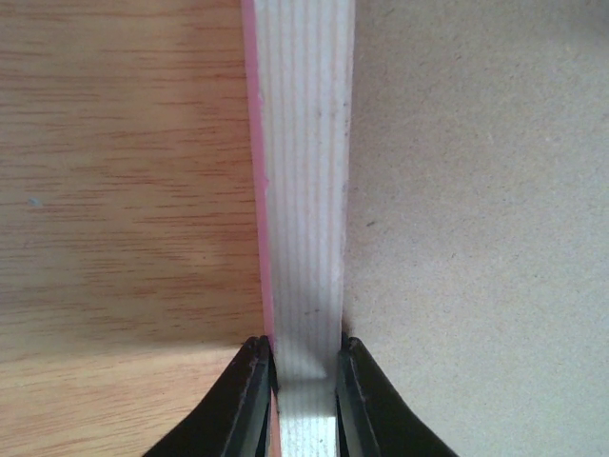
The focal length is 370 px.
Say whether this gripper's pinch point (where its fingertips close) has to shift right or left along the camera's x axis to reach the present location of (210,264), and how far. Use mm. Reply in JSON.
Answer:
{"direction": "left", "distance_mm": 22}

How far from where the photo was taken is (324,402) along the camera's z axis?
0.294 feet

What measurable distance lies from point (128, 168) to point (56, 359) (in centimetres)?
5.3

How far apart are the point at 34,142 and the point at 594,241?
140 millimetres

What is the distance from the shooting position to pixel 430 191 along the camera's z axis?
91 millimetres

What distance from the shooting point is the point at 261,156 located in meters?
0.069

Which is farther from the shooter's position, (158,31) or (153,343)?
(153,343)

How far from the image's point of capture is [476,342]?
111 mm

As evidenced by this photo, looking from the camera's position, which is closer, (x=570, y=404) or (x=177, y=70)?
(x=177, y=70)

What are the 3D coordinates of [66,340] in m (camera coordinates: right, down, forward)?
(-0.056, 0.027, 0.088)

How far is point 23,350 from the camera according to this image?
87 mm

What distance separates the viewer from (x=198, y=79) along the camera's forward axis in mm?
72

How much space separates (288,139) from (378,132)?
0.027m

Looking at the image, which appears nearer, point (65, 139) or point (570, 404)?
point (65, 139)

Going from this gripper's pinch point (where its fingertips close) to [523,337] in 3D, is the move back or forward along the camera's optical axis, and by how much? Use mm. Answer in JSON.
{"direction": "forward", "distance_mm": 18}

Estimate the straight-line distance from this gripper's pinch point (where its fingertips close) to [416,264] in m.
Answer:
0.038

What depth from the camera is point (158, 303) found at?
0.295ft

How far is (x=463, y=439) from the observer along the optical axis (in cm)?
12.6

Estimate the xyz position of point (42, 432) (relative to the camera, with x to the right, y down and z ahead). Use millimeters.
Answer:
(-69, 55, 98)

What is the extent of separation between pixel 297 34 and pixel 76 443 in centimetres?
11.8

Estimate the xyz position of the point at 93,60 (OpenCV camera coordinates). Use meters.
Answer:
(-0.038, -0.030, 0.067)

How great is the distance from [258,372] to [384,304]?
0.142 feet

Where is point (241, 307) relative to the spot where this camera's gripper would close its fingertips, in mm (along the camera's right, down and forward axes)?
(-16, -13, 0)

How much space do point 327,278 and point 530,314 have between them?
0.074 m

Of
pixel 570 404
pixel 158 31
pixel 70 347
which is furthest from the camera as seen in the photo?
pixel 570 404

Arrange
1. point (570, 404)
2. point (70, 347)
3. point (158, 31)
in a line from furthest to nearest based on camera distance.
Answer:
point (570, 404), point (70, 347), point (158, 31)

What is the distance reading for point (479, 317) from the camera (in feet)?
0.355
